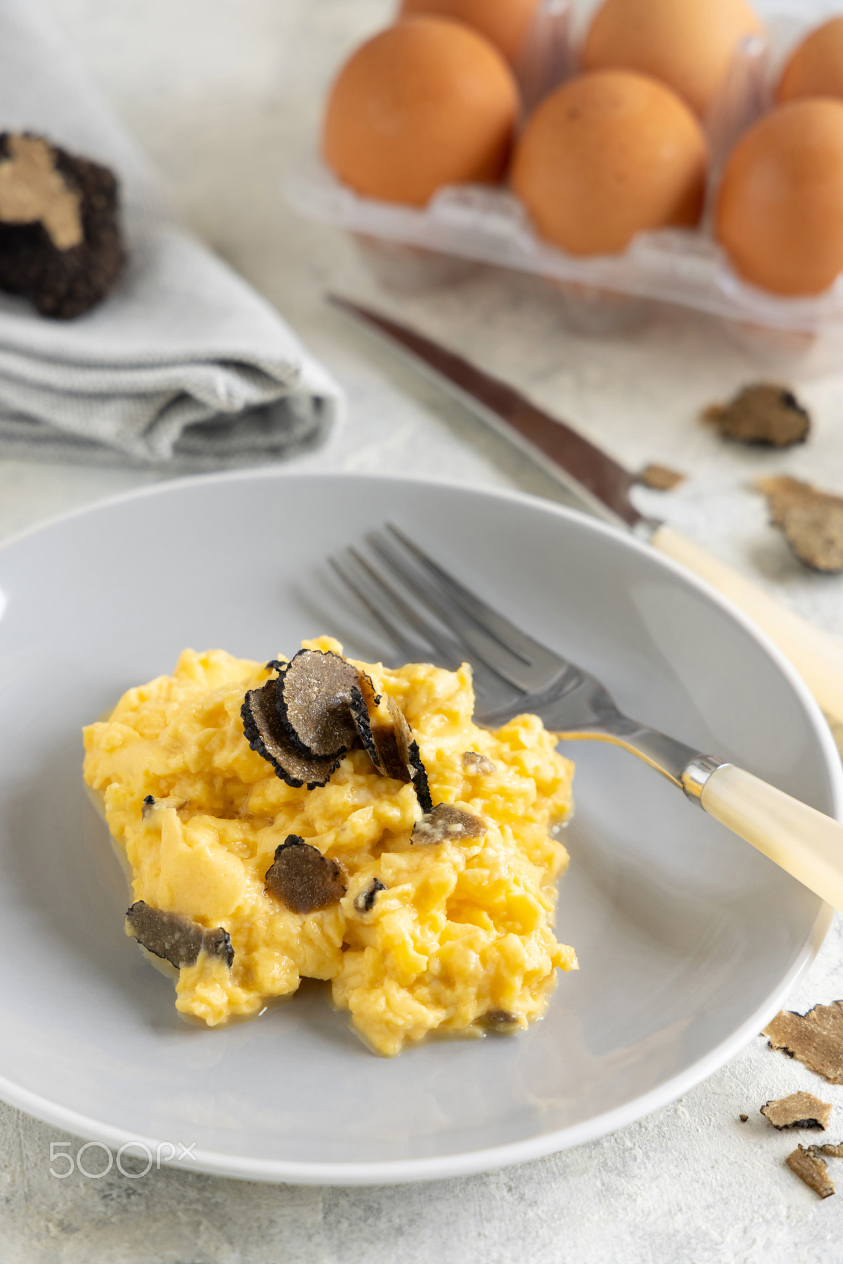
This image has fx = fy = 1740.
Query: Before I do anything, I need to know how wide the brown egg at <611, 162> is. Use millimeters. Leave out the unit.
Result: 44
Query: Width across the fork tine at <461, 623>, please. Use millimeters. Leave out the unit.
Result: 5
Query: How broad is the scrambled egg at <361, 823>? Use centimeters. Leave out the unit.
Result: 9.2
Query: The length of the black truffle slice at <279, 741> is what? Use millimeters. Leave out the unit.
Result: 20
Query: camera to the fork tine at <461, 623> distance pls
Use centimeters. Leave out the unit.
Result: 37.0
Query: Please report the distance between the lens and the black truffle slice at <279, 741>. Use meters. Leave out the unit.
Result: 0.303
